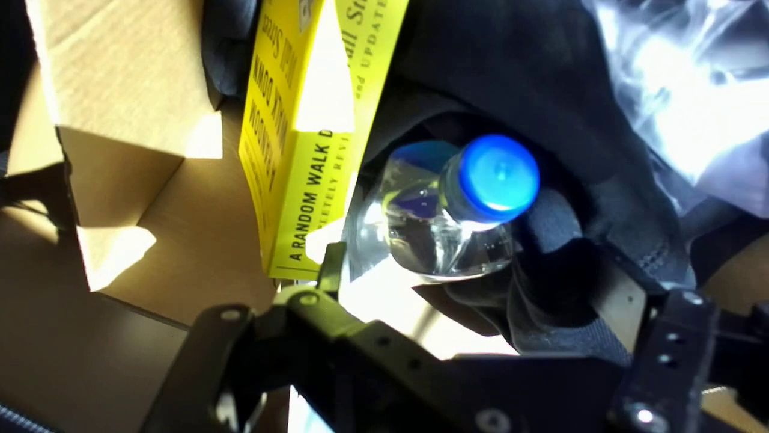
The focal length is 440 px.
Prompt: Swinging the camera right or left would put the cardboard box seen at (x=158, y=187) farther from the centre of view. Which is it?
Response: right

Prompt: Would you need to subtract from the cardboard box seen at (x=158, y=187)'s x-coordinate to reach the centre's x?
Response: no

